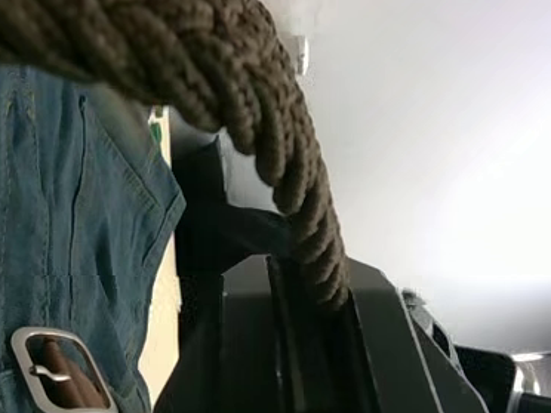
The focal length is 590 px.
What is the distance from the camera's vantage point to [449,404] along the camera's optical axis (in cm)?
6.2

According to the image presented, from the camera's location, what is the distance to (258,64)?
0.211 feet

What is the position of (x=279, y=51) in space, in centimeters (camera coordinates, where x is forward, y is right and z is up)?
(6.9, 0.0, 1.8)

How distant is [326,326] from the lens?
71mm

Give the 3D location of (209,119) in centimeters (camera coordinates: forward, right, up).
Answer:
(6.2, -0.7, 0.9)

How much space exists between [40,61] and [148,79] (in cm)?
1.0

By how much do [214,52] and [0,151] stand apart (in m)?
0.177

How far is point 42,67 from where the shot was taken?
0.181 ft

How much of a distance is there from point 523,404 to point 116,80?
0.784ft

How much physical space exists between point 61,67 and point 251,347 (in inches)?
1.41

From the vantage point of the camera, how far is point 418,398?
6.0 centimetres

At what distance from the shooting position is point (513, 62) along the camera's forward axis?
943 millimetres

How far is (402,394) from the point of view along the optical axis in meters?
0.060

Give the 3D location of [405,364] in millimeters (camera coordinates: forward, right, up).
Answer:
(63, 14, -18)

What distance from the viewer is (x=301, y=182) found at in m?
0.064

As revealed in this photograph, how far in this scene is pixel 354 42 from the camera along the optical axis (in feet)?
2.988
